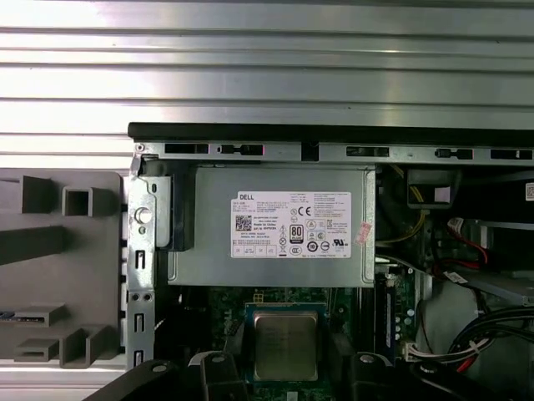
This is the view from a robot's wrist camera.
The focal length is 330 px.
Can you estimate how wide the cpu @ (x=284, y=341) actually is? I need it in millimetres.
Around 28 millimetres across.
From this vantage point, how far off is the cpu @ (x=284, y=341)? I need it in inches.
Depth: 5.9 inches.
